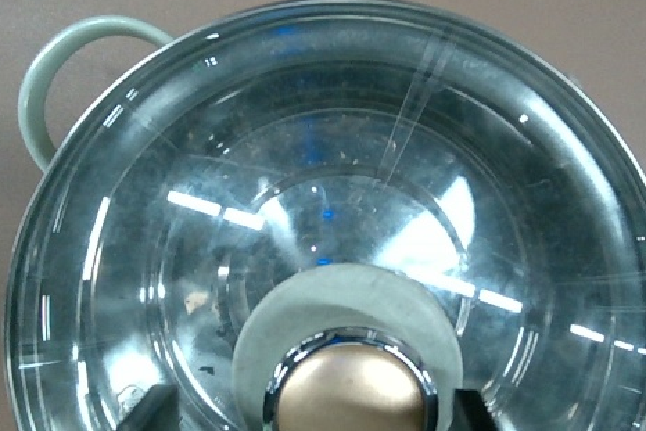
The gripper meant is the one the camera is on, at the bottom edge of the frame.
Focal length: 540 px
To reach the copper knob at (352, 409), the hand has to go right.
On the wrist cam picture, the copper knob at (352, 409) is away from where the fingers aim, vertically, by 1.9 centimetres up.
